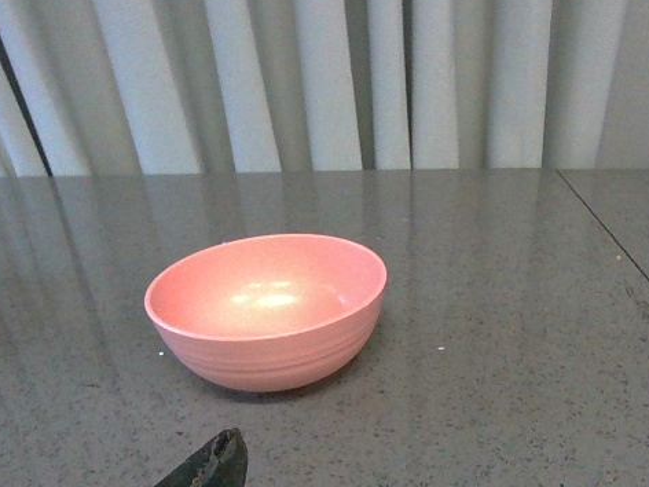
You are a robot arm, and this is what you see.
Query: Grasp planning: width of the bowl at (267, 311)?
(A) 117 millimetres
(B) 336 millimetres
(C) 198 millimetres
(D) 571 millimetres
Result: A
